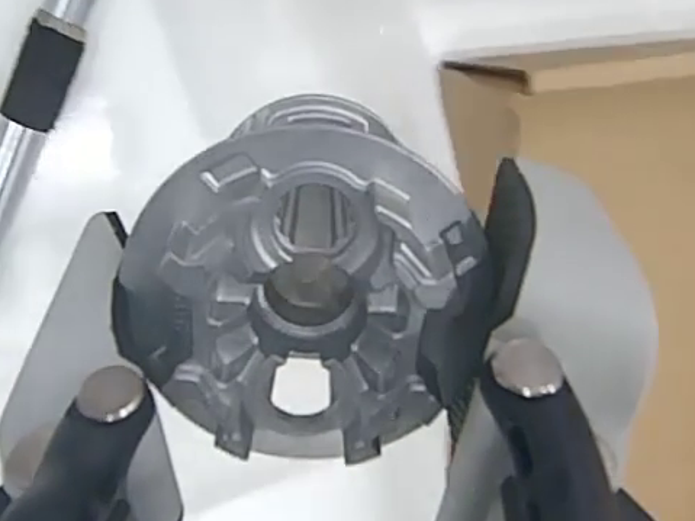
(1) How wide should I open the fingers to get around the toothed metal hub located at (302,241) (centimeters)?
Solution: 5.7
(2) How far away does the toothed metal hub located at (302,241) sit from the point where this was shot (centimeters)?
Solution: 10.8
